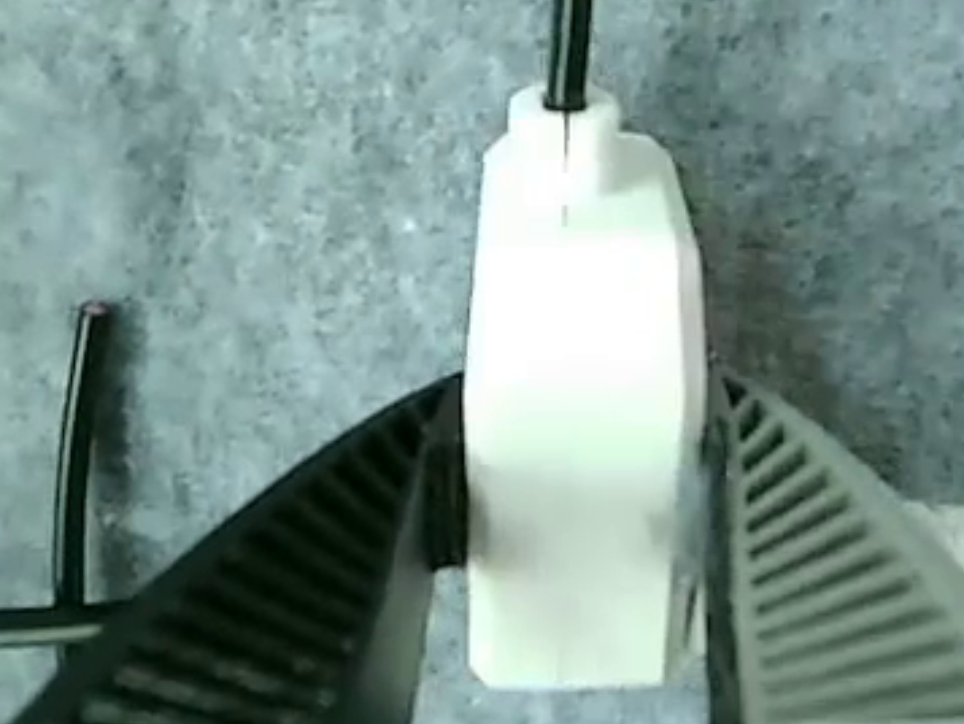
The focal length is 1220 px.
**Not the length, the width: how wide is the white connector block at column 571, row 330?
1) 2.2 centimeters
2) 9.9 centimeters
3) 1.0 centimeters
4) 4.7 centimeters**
1

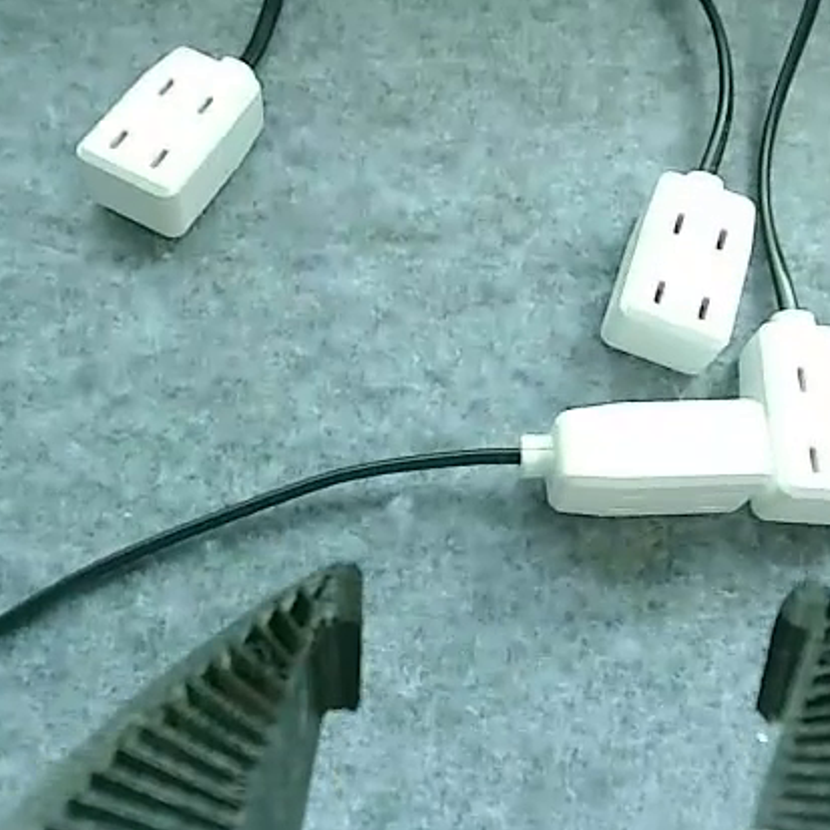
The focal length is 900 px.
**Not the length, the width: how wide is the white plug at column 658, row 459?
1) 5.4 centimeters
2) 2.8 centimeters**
2

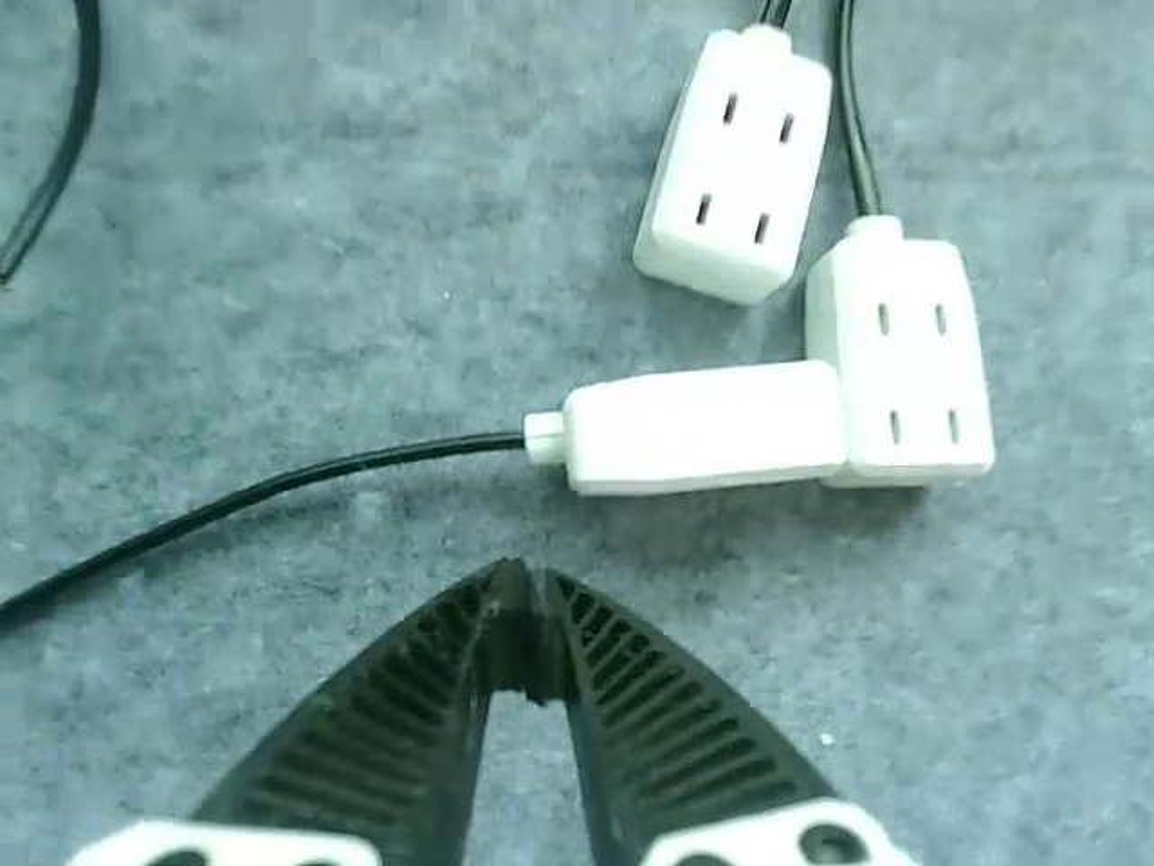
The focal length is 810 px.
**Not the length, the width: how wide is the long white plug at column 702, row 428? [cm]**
2.1 centimeters

